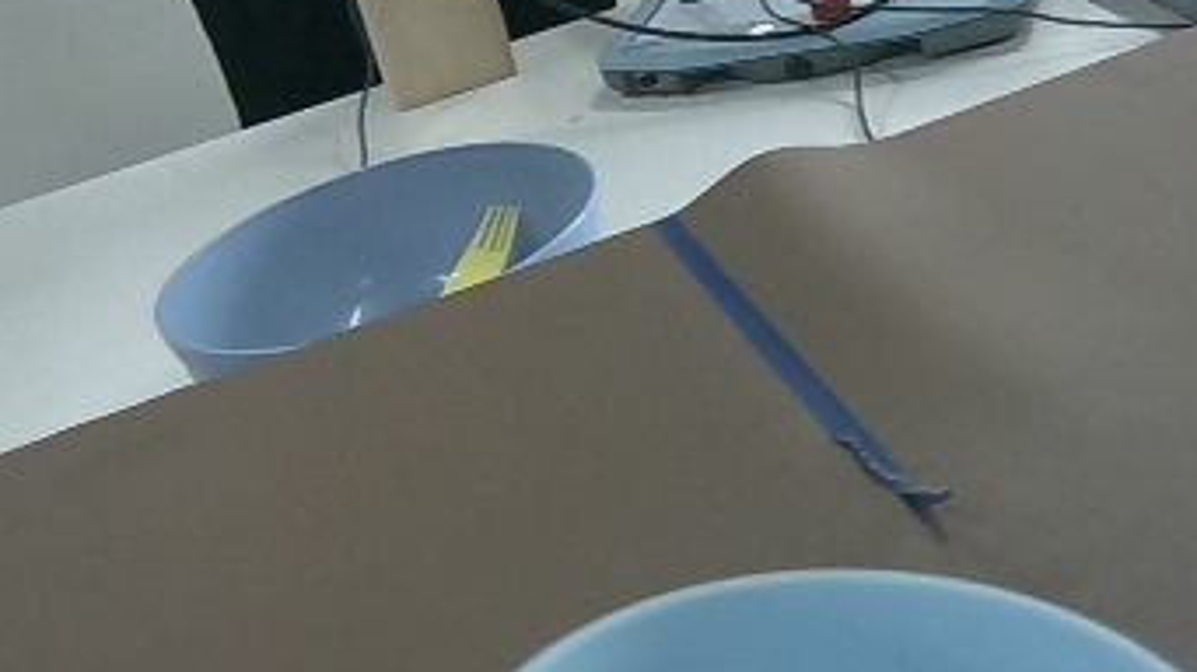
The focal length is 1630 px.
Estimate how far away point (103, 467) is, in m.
0.559
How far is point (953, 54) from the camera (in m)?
1.018
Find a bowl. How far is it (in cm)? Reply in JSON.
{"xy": [362, 246], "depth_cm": 78.2}
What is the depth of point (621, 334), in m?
0.557
